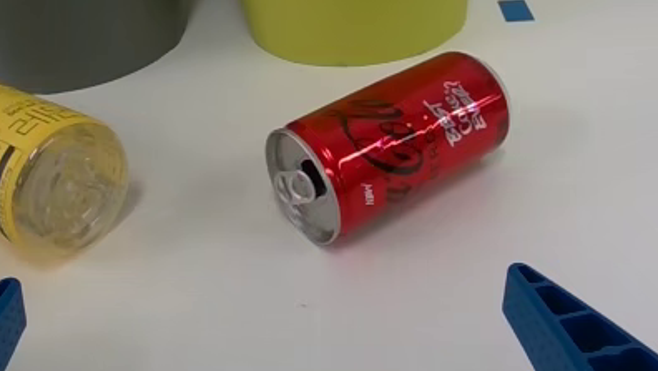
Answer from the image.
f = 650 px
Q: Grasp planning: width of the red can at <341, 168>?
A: 0.050 metres.
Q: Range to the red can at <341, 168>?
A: 0.255 metres.
